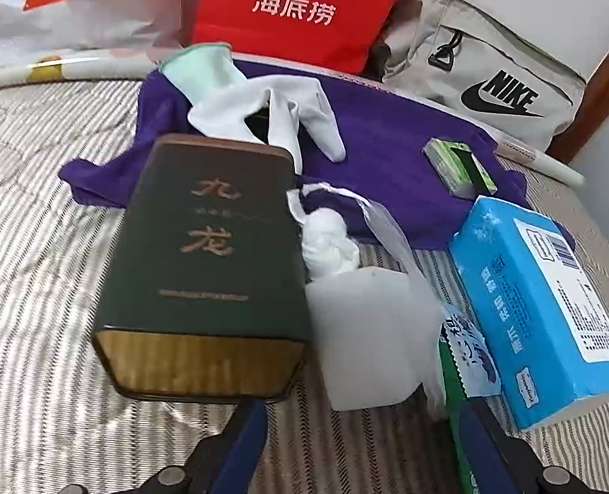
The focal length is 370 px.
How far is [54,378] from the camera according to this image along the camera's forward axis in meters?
0.141

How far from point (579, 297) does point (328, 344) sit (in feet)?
0.594

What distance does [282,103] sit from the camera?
0.243 m

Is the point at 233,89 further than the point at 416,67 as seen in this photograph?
No

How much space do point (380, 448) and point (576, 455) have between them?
15.6cm

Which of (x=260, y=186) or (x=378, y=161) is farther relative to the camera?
(x=378, y=161)

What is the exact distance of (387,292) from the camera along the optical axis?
0.127 m

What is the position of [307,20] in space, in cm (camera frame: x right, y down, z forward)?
(-0.8, -27.9, 39.2)

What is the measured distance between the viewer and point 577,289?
0.646ft

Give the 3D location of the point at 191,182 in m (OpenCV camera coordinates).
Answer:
(-0.051, -0.030, 0.160)

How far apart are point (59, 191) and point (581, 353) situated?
0.351m

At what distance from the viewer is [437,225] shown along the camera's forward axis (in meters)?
0.255

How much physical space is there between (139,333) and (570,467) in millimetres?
264

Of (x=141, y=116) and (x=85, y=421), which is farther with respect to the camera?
(x=141, y=116)

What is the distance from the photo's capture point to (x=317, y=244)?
148 millimetres

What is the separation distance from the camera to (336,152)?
0.989 feet

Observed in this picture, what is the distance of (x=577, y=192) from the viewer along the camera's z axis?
0.626m
